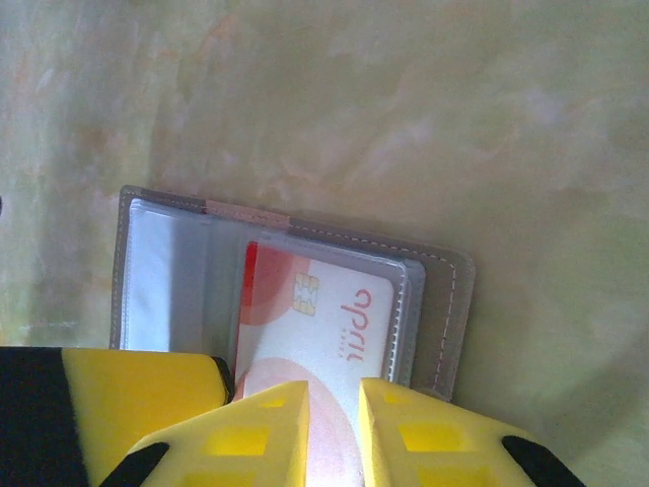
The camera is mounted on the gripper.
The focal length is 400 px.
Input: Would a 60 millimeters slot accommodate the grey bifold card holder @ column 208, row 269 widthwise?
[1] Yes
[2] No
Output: [1]
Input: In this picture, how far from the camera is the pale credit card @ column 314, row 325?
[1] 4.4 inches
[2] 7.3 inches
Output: [1]
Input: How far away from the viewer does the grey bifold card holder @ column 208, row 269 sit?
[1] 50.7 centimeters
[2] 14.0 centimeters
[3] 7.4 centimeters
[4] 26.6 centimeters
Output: [2]
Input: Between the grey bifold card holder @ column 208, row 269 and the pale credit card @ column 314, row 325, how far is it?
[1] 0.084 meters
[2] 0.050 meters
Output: [2]
